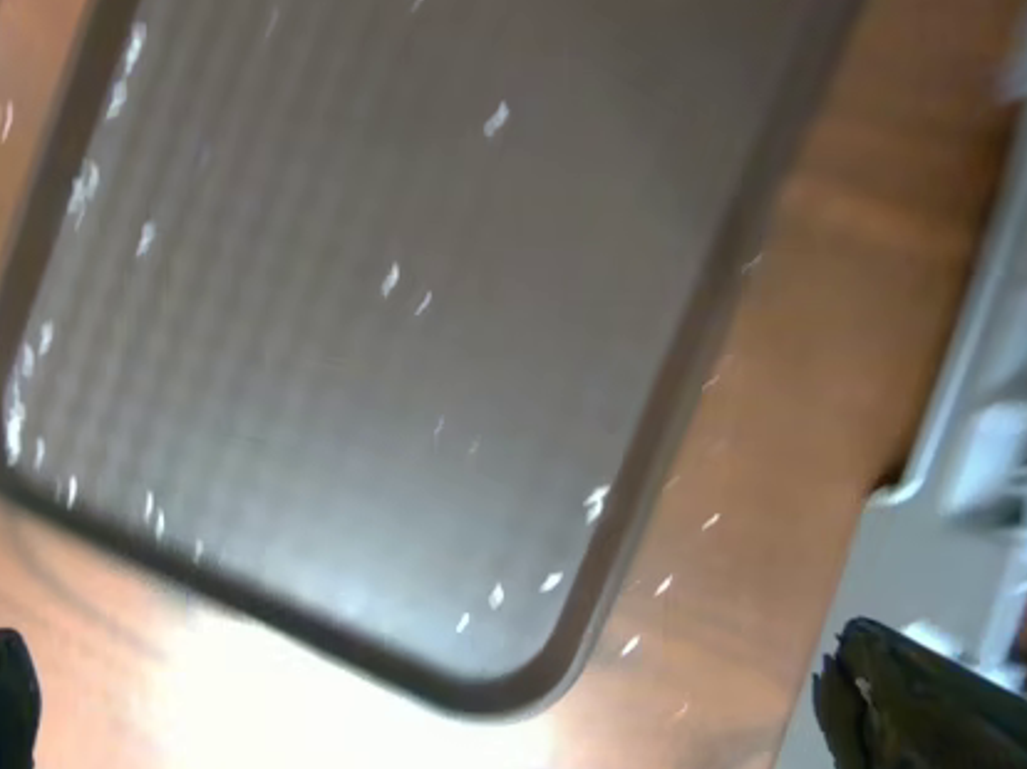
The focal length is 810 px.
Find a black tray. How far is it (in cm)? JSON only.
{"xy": [370, 437], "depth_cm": 34.1}
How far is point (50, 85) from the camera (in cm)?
37.3
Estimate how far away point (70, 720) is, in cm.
37.1
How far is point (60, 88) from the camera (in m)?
0.370
